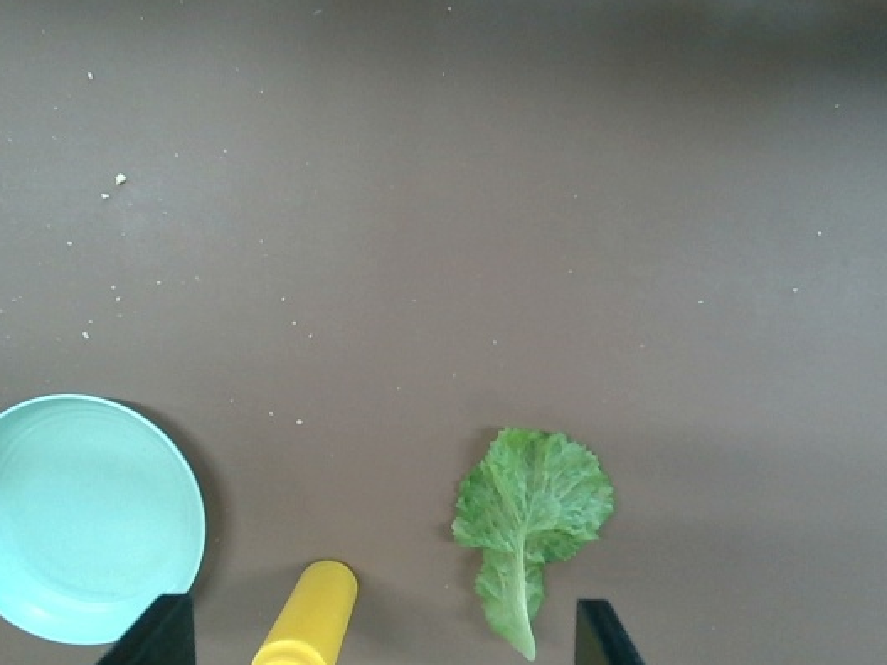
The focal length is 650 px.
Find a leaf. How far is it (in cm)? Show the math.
Location: (536, 500)
Opposite edges: (481, 600), (568, 439)
Size in the image = √((568 − 481)² + (600 − 439)²) = 183 px
Actual size ≈ 14.2 cm
Distance = focal length × actual size / size in the image = 650 × 14.2 / 183 = 50.4 cm
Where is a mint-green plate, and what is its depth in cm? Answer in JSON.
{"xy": [76, 516], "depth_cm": 51.7}
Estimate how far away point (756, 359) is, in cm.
49.8
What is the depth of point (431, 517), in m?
0.52
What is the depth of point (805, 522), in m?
0.51
